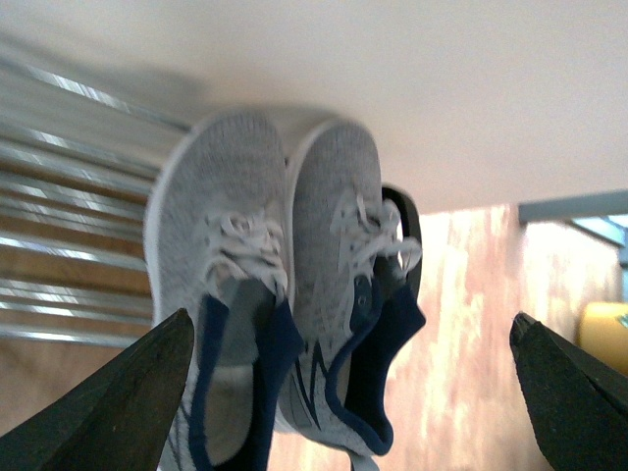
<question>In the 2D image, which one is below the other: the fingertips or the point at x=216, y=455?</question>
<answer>The point at x=216, y=455 appears below the fingertips in the 2D image.</answer>
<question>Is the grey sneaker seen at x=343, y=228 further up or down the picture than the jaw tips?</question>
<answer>In the picture, the grey sneaker seen at x=343, y=228 appears further up.</answer>
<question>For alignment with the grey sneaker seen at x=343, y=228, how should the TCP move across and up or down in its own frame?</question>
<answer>Move 1.3 cm right and 6.5 cm down.</answer>
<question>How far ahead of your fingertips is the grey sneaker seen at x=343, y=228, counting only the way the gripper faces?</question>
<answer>Close to 17.4 cm.</answer>
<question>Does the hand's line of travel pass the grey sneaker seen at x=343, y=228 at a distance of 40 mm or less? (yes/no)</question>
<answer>no</answer>
